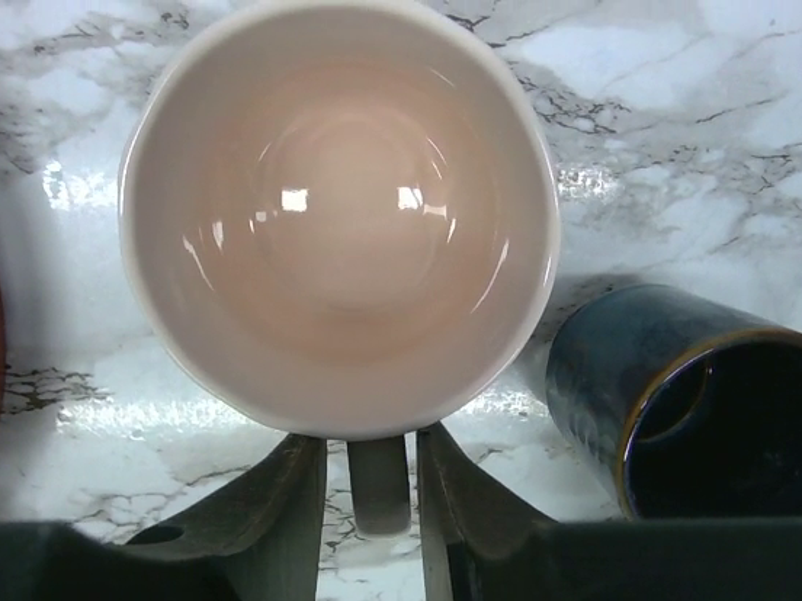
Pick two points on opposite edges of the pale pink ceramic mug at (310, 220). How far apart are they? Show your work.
Actual span ≈ 8.6 cm
Edge pixels: (119, 220), (558, 220)
Span in pixels = 558 - 119 = 439 px
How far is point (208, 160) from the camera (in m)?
0.124
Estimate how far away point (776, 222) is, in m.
0.205
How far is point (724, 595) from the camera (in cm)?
3.1
